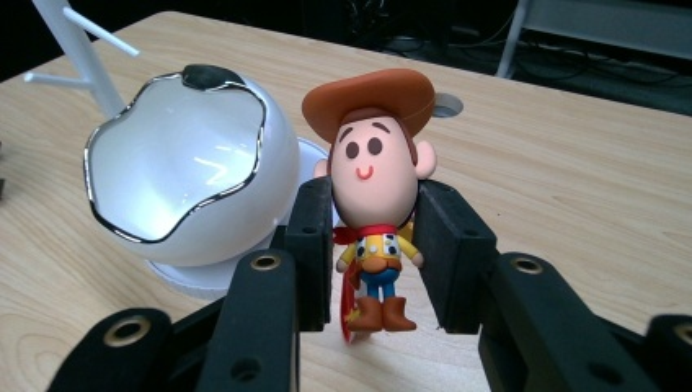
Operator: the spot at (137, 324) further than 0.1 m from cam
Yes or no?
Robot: No
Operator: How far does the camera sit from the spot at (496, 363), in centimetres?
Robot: 6.7 cm
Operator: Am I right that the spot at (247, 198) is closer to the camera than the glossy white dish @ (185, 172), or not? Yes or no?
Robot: Yes
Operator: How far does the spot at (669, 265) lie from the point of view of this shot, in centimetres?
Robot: 24.3 cm
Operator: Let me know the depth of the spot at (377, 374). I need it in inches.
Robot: 8.1 in
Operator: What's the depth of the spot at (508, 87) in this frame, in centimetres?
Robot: 40.1 cm
